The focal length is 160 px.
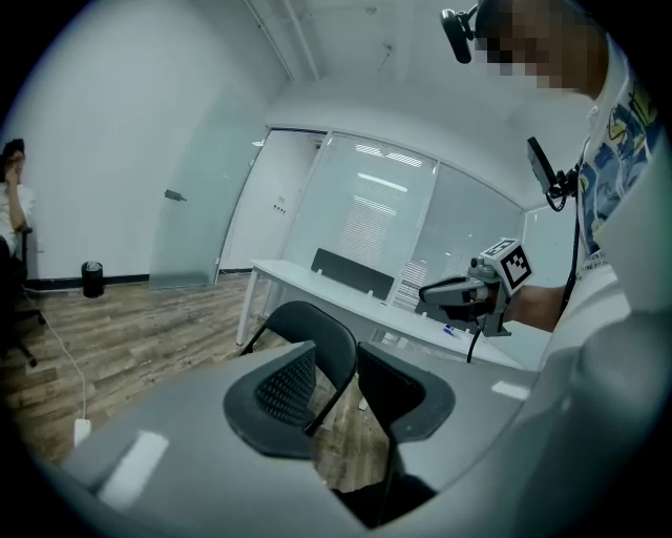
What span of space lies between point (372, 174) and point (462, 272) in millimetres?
1356

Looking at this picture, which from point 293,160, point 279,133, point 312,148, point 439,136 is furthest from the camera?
point 312,148

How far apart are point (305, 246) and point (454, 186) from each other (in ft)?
5.60

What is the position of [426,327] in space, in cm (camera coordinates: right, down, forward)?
(71.9, 47.3, 108.4)

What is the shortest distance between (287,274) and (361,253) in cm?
74.2

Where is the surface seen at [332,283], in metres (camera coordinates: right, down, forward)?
(-0.018, 0.150, 1.420)

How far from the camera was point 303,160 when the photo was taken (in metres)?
3.15

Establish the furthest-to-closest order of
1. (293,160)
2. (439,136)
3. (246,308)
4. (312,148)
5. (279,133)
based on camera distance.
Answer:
(312,148), (293,160), (279,133), (439,136), (246,308)

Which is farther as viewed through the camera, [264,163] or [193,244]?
[264,163]

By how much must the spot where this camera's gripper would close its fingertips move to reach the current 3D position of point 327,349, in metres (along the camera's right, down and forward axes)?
(-0.035, 0.254, 0.437)

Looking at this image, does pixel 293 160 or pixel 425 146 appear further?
pixel 293 160

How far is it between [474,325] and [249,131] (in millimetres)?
3383

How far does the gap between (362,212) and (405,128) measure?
1.21 metres

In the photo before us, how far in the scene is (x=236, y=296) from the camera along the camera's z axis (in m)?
1.93

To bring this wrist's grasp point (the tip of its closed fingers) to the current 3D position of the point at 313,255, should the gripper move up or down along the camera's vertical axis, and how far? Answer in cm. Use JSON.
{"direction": "up", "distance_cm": 16.3}

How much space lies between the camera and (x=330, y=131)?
1.54 meters

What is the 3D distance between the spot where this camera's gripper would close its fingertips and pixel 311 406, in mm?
1201

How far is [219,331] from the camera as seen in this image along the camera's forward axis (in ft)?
3.93

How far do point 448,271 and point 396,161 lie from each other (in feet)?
4.12

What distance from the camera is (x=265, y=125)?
159.9 centimetres

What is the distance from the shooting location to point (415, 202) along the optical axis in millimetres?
1409

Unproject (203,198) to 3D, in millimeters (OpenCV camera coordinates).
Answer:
(-1440, -755, 1366)

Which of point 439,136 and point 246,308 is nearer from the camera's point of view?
point 246,308

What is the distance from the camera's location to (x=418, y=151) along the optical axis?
1.36 meters

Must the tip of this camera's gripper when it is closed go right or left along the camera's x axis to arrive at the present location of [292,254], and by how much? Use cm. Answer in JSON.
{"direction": "left", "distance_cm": 45.0}

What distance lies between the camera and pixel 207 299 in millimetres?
1524

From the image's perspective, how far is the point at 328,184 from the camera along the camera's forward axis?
61.57 inches
